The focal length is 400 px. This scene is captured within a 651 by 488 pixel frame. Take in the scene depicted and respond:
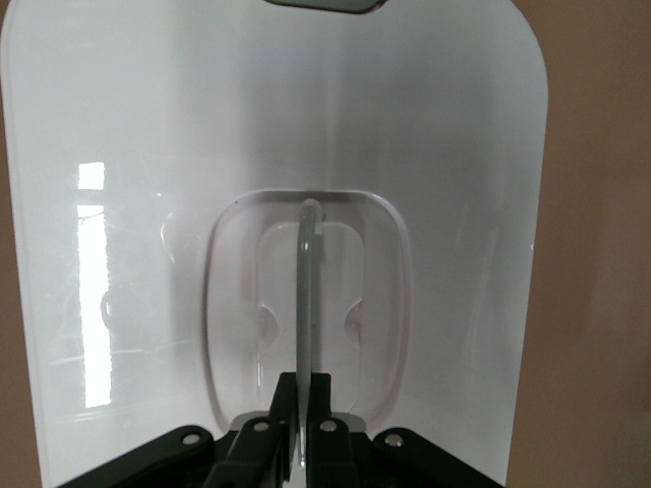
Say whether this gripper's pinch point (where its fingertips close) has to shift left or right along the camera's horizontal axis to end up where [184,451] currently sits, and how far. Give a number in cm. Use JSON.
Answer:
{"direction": "left", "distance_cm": 2.8}

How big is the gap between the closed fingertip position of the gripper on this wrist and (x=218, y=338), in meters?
0.049

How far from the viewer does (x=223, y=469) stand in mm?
91

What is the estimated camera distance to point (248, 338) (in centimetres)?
18.4

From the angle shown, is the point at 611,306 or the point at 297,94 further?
the point at 611,306

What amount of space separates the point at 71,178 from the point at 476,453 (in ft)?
0.790

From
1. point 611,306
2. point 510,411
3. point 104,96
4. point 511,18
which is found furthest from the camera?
point 611,306

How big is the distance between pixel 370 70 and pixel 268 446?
0.155 meters

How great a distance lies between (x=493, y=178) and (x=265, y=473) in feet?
0.548

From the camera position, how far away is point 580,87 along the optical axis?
0.364 metres

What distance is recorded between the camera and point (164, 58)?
0.528 ft

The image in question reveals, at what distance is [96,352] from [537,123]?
0.778 ft

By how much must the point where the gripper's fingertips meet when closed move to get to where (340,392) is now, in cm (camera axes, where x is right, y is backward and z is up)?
(1.6, -3.4, -1.1)

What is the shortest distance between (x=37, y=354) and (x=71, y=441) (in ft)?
0.139

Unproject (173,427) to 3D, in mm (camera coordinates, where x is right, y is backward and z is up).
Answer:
(-72, -181, -83)

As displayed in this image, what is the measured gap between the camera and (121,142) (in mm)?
163

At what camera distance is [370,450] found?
0.111m

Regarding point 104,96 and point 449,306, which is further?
point 449,306

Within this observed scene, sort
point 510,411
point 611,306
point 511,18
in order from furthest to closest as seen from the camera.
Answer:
point 611,306 > point 510,411 > point 511,18

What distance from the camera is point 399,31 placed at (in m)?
0.176

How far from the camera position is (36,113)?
15.3 cm

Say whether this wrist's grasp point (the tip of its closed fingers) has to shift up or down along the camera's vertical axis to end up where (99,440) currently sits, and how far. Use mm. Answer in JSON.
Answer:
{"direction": "down", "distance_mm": 24}

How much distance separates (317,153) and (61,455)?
0.175 metres

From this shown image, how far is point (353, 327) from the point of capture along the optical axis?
0.195 meters

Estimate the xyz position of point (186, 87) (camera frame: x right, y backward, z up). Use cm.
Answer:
(-6.0, -16.5, 6.8)

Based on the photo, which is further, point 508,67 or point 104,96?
point 508,67

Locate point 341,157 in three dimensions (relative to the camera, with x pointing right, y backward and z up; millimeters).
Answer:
(6, -181, 42)
